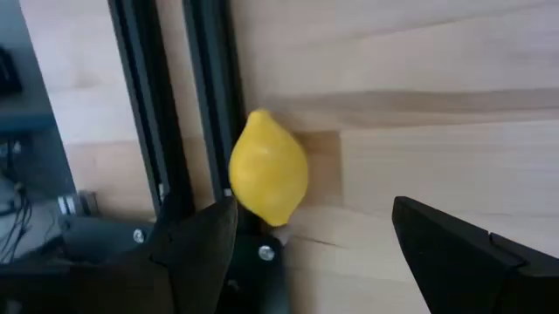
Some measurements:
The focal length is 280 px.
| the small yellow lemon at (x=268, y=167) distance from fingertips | 5.0 centimetres. |
